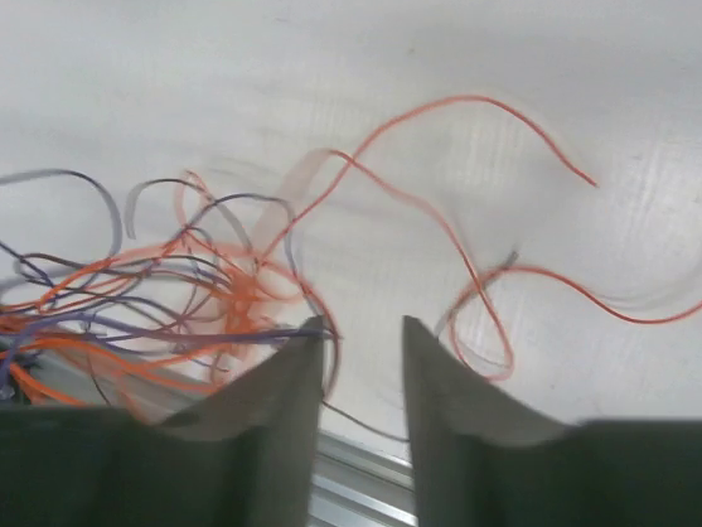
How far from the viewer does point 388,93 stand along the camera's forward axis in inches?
11.73

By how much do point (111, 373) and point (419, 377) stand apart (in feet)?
1.382

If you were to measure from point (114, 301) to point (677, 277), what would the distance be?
409 mm

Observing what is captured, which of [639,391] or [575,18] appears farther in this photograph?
[639,391]

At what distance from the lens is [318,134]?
1.053ft

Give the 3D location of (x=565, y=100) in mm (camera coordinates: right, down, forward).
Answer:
(115, -88, 262)

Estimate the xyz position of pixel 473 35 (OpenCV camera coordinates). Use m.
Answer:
(0.068, -0.126, 0.273)

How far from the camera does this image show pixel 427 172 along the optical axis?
0.299m

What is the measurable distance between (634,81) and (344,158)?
0.166m

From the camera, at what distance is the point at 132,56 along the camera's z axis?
0.361 m

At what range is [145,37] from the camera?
0.353 metres

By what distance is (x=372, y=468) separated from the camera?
1.191ft

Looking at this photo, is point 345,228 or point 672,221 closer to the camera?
point 672,221

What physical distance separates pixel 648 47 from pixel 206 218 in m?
0.293

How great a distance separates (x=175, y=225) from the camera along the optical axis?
0.379m

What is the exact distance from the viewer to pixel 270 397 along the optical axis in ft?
0.283

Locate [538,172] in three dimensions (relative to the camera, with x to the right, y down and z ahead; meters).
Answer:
(0.106, -0.052, 0.275)

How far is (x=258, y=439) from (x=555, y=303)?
26.2 cm

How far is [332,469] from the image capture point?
377mm

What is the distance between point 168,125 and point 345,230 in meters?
0.154

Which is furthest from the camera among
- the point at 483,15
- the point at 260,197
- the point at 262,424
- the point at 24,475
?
the point at 260,197

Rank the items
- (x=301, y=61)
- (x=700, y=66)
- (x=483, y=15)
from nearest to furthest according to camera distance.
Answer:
1. (x=700, y=66)
2. (x=483, y=15)
3. (x=301, y=61)

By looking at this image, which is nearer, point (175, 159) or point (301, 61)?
point (301, 61)
